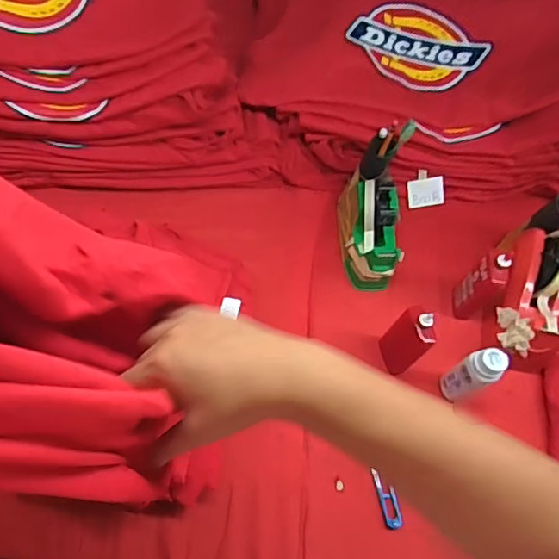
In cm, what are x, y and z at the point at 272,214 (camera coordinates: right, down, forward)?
(-2.3, -9.4, 87.0)

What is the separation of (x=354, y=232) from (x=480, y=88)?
1.010ft

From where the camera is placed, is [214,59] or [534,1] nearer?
[214,59]

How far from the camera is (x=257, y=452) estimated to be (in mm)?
644

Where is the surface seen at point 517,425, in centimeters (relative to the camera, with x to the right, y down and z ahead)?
(30.7, 20.7, 73.1)

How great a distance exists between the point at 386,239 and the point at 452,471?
0.529 metres

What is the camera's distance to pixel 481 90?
941mm

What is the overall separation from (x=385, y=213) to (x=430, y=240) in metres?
0.133

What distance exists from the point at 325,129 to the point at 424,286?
0.279m

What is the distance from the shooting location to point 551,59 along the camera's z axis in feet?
2.999

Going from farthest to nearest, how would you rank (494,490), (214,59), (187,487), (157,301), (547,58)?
(547,58) > (214,59) > (187,487) > (157,301) > (494,490)

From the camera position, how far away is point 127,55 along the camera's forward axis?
80.0 centimetres

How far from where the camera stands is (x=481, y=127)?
3.013ft

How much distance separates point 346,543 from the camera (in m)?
0.616

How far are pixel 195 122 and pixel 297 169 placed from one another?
7.21 inches

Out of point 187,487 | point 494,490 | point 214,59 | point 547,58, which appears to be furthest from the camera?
point 547,58

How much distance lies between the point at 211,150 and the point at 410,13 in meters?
0.376

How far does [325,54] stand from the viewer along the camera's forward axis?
0.875m

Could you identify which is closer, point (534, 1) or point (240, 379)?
point (240, 379)

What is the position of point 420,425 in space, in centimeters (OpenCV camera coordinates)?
(8.6, 9.7, 33.5)

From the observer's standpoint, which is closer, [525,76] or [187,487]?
[187,487]

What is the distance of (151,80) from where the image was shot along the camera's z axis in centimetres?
77.6

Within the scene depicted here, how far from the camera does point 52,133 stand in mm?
779
